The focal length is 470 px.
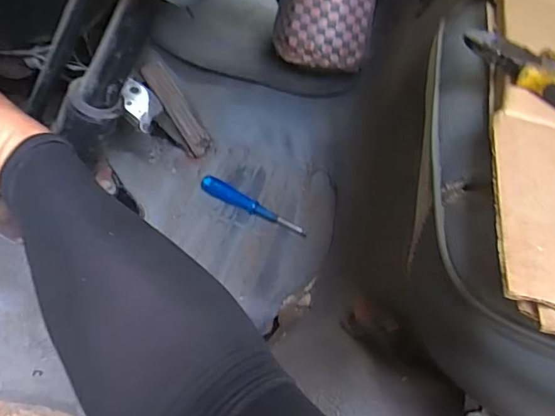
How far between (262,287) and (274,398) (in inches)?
16.13

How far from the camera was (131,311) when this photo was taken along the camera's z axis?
0.307 meters

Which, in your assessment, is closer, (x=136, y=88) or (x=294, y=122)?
(x=136, y=88)

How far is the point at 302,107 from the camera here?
34.62 inches

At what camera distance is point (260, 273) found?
68.2 cm

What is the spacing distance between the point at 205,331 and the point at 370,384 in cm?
12.9

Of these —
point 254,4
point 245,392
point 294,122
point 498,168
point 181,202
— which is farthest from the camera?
point 254,4

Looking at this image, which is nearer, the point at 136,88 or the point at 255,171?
the point at 136,88

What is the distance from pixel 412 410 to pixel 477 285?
141 millimetres

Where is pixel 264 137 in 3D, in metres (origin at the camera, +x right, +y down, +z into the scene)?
(-0.023, -0.130, 0.851)

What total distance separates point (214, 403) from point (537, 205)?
0.191 m

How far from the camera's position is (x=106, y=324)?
1.012ft

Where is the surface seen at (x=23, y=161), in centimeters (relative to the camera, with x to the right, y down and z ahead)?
(-19.0, -3.6, 36.9)

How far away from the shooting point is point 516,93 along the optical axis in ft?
0.897

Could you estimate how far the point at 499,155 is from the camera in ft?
0.773

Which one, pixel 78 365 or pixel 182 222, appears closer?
pixel 78 365

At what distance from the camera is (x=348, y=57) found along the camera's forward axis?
83.2cm

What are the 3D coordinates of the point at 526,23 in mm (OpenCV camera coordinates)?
(207, -153, 359)

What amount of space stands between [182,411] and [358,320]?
192 mm

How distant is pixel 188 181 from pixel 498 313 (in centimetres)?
64.4

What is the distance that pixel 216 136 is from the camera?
85.4cm

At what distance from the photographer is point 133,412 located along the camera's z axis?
10.92 inches

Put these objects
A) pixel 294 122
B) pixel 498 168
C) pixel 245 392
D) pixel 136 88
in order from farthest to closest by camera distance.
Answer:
pixel 294 122 > pixel 136 88 > pixel 245 392 > pixel 498 168
